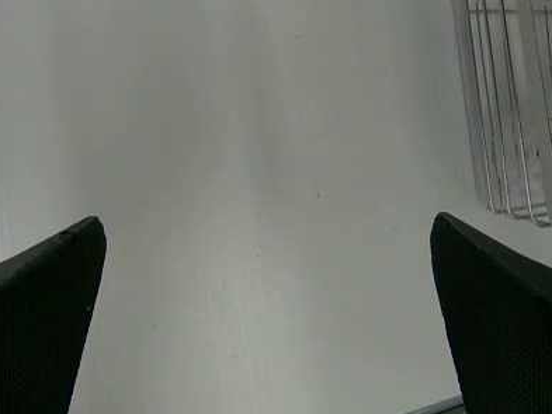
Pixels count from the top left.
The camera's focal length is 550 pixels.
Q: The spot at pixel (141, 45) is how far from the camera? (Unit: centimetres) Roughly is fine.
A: 41 centimetres.
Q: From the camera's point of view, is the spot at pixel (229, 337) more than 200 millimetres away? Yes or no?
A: Yes.
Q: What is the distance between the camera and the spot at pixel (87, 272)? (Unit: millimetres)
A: 137 millimetres.
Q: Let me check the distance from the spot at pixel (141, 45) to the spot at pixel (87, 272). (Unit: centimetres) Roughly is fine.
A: 32 centimetres.
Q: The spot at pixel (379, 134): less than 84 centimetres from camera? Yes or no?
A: Yes.
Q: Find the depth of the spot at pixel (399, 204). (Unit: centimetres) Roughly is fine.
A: 51 centimetres.
